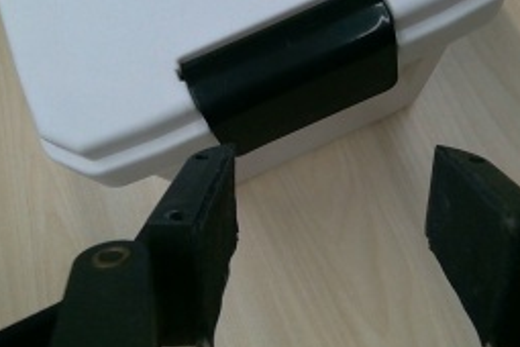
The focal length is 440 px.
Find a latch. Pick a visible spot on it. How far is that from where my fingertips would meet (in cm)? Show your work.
Where the fingertips would meet: at (324, 170), depth ≈ 11.2 cm
Latch: at (296, 72), depth ≈ 14.0 cm
Forward = object depth - fingertip depth = 14.0 - 11.2 = 2.8 cm
Right of the fingertips ≈ -0.6 cm
Down from the fingertips ≈ -2.9 cm
Straight-line distance = √(forward² + right² + down²) = √(2.8² + (-0.6)² + (-2.9)²) = 4.1 cm
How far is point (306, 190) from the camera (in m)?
0.275
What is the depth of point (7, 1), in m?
0.154
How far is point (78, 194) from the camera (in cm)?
28.8
